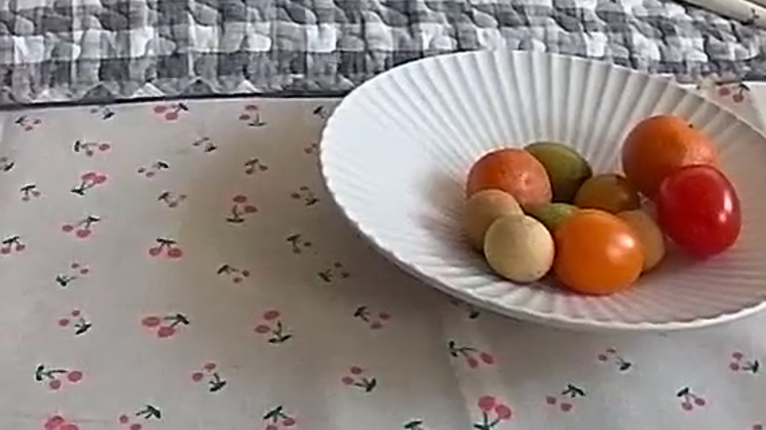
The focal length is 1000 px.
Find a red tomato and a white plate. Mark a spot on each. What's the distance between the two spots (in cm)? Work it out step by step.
Red tomato: pixel (699, 206), depth ≈ 38.4 cm
White plate: pixel (407, 133), depth ≈ 44.6 cm
Difference in the image plane ≈ 11.9 cm
Depth difference = 44.6 - 38.4 = 6.2 cm
Straight-line distance = √(difference in the image plane² + depth difference²) = √(11.9² + 6.2²) = 13.4 cm
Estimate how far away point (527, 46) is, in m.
0.53
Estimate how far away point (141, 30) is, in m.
0.51
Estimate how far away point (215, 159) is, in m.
0.47
